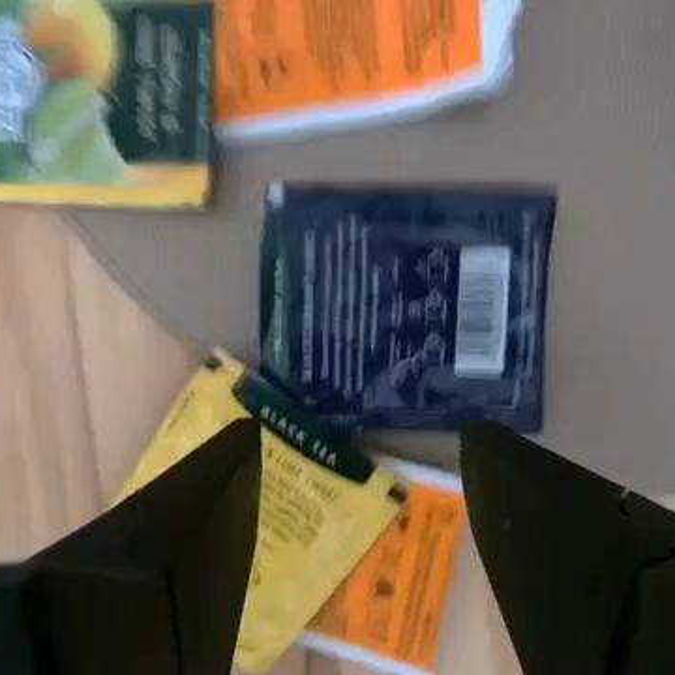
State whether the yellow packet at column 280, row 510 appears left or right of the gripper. left
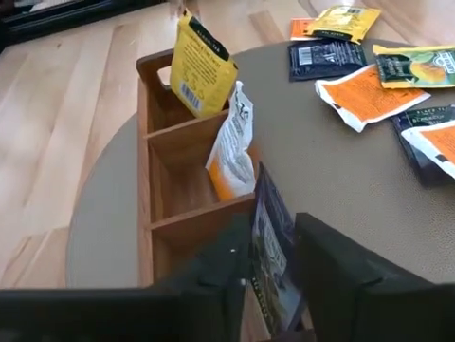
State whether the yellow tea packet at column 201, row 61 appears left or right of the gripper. left
